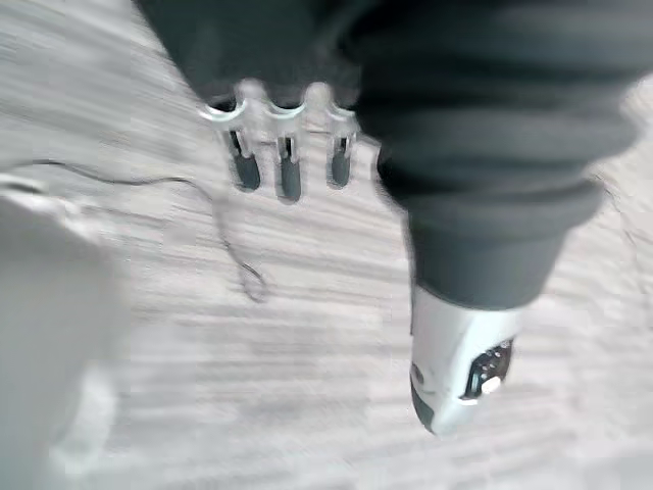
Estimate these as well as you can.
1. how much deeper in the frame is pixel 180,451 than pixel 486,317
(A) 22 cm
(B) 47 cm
(B)
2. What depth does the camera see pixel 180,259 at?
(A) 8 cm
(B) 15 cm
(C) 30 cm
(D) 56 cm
(D)
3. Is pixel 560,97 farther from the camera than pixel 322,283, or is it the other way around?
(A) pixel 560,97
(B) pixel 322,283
(B)
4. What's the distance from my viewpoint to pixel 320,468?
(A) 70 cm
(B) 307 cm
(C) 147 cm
(A)
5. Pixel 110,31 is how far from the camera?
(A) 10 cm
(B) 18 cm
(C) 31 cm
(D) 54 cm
(D)
